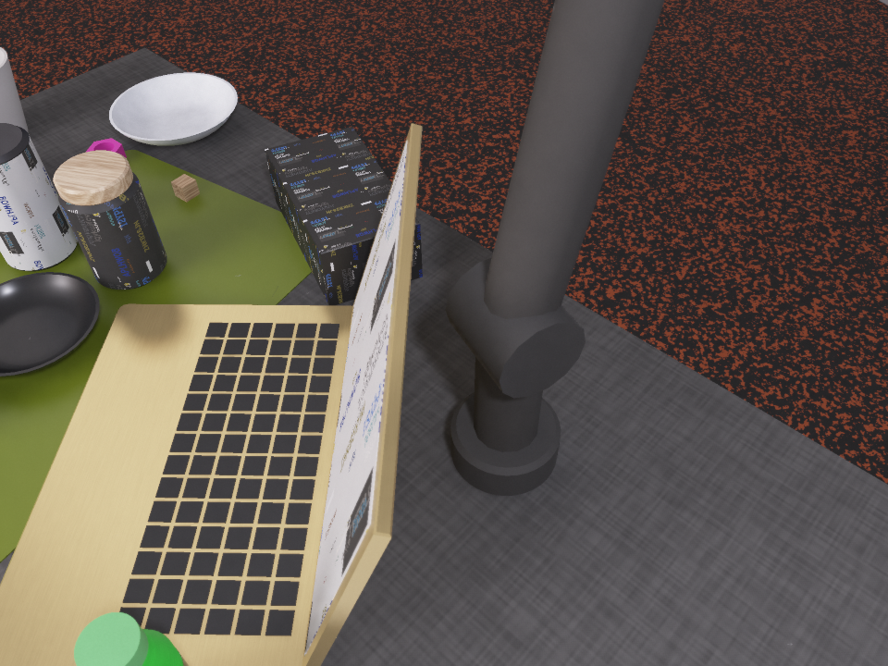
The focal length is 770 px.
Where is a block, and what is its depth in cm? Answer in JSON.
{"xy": [185, 188], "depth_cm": 77.6}
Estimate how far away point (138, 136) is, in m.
0.85
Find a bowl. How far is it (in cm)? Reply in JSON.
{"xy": [173, 108], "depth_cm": 89.7}
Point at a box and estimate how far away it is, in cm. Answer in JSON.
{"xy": [333, 206], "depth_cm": 67.7}
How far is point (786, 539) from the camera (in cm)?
52.9
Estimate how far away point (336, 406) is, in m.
0.59
